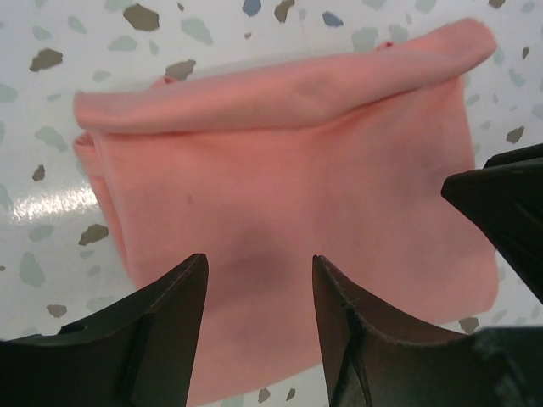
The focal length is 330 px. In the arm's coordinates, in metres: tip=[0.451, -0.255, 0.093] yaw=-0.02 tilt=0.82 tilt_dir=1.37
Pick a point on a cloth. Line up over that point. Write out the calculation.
Cloth: pixel (260, 170)
Where the gripper would land: (245, 243)
Gap right in the image ≈ 0.009 m
Gap up in the image ≈ 0.044 m
Image right, in the arm's axes = (cos(yaw), sin(yaw)) = (cos(-0.02), sin(-0.02)) = (1.000, -0.020)
Image up, in the arm's axes = (-sin(yaw), cos(yaw)) = (0.020, 1.000)
Move = gap right × image right + gap up × image up = 0.009 × (1.000, -0.020) + 0.044 × (0.020, 1.000) = (0.010, 0.044) m
New position = tip + move = (0.451, -0.255) + (0.010, 0.044) = (0.461, -0.211) m
Distance to move = √(0.010² + 0.044²) = 0.045 m
Lined up before moving (within 0.02 m)? 0.045 ≥ 0.02, so no
